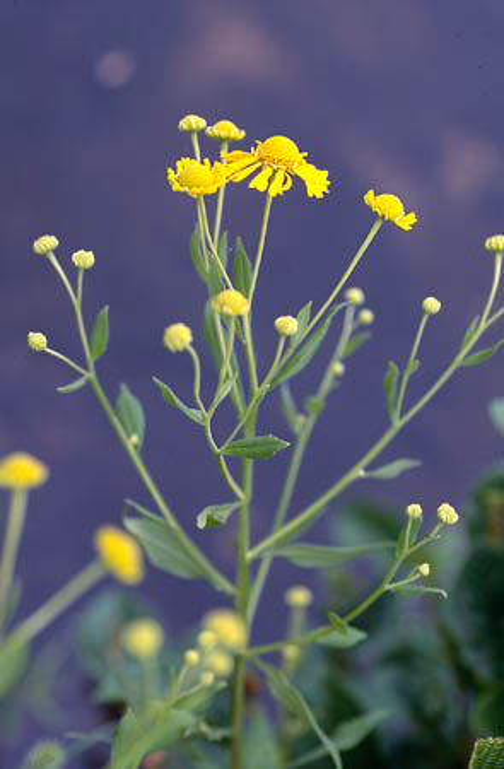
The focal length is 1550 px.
The camera depth at the leaf at [325, 554] is 17.4 inches.
In camera coordinates, pixel [468, 587] has a depth of 23.2 inches.
Along the camera's viewing axis, pixel [161, 520] is 17.0 inches out.
